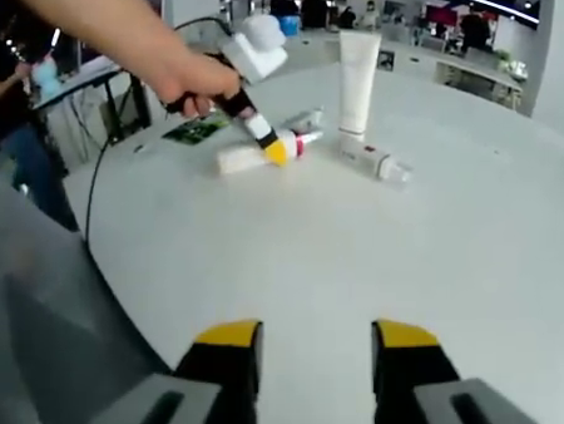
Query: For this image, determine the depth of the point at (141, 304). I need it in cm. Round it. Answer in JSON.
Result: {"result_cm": 22}
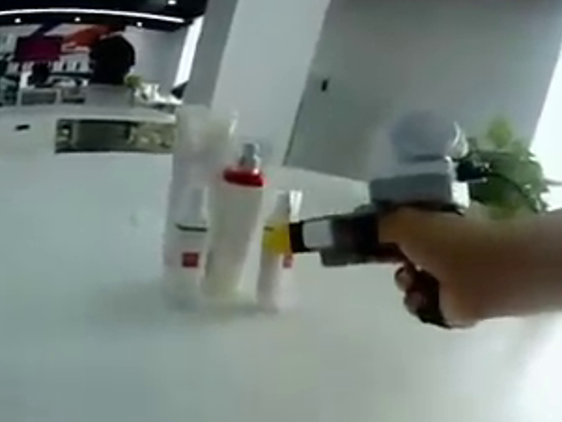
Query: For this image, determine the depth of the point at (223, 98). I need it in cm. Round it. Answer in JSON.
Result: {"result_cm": 271}
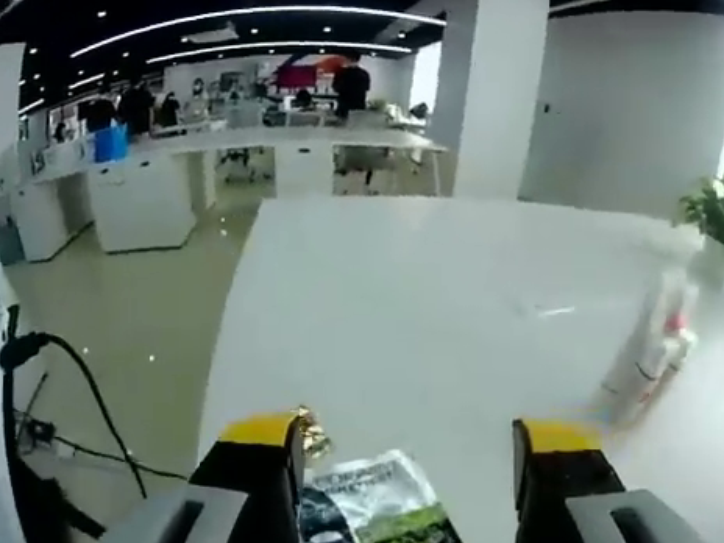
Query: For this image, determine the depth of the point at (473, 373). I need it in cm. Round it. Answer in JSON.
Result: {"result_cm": 36}
